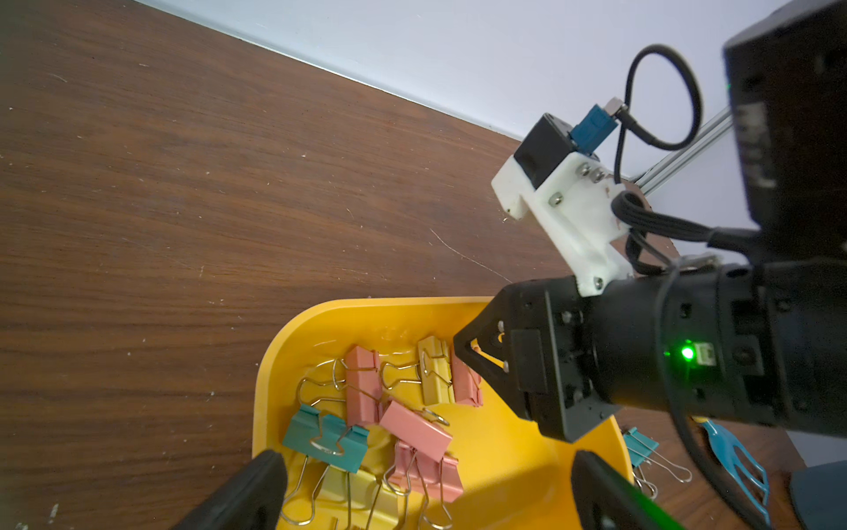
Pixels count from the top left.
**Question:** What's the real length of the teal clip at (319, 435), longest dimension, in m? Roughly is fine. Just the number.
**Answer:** 0.05

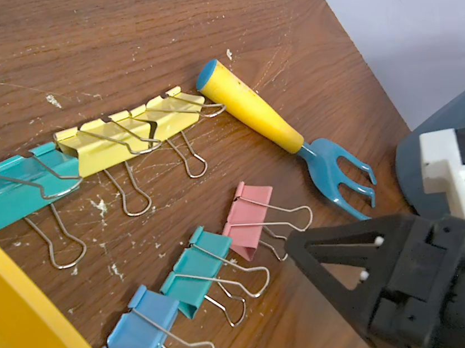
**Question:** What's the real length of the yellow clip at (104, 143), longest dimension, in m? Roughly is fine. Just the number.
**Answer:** 0.05

